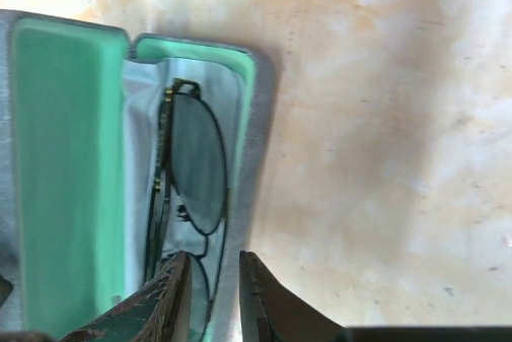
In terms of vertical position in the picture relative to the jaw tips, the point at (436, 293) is further down.
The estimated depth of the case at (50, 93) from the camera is 15 cm.
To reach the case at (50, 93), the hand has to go left.
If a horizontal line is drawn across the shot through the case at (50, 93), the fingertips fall below it.
